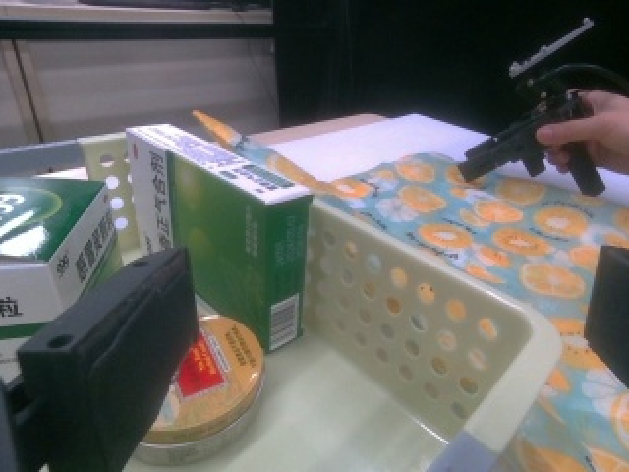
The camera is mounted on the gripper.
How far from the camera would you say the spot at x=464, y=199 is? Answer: 0.424 m.
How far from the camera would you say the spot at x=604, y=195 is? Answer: 0.460 m.
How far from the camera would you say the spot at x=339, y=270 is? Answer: 0.220 m.
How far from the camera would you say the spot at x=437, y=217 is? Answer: 0.389 m.
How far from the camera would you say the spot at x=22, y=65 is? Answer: 1.268 m.
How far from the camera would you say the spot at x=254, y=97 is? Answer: 1.770 m.
